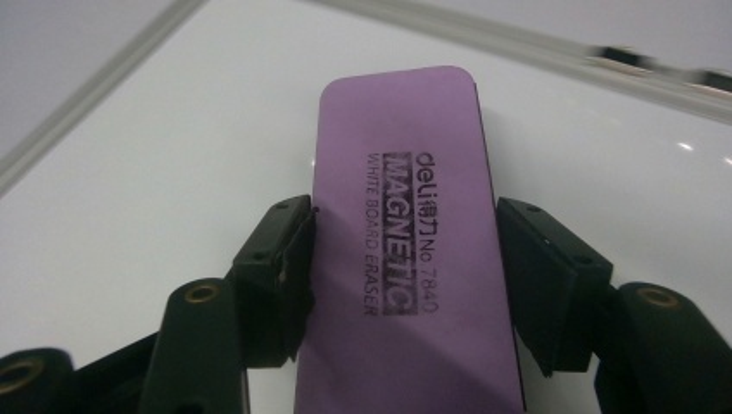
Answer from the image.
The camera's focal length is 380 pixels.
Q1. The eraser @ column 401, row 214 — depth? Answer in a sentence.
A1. It's about 0.089 metres away.

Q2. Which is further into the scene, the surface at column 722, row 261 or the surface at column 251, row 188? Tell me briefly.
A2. Probably the surface at column 251, row 188.

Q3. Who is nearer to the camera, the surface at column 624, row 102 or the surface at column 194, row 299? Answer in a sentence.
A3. The surface at column 194, row 299 is the nearer one.

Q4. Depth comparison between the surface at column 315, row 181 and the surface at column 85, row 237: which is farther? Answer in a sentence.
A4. The surface at column 85, row 237 is more distant.

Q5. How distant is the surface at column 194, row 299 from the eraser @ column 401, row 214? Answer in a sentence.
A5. That's roughly 0.047 metres.

